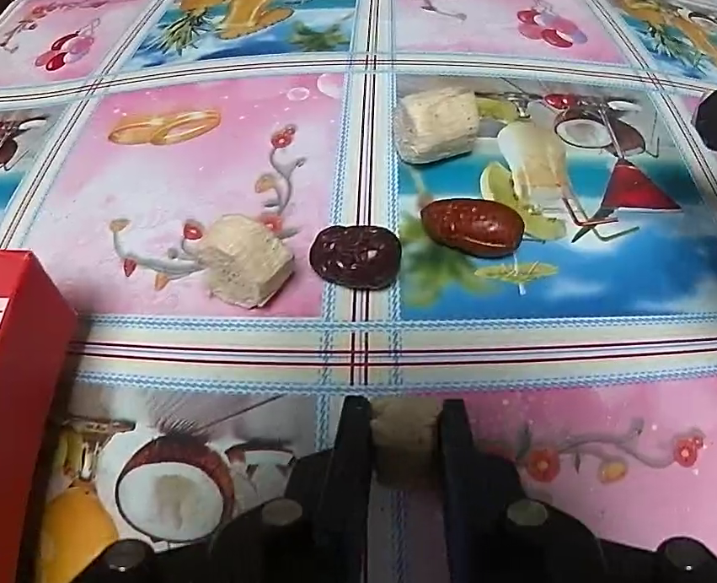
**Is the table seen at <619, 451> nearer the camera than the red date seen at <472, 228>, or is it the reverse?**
The table

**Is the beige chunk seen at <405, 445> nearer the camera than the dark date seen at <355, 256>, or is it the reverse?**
The beige chunk

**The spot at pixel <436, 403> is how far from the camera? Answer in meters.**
Roughly 0.120 m

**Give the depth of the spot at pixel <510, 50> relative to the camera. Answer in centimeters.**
Roughly 23.6 cm

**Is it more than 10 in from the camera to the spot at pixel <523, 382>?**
No

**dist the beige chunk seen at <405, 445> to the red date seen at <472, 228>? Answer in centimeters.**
Roughly 7.0 cm

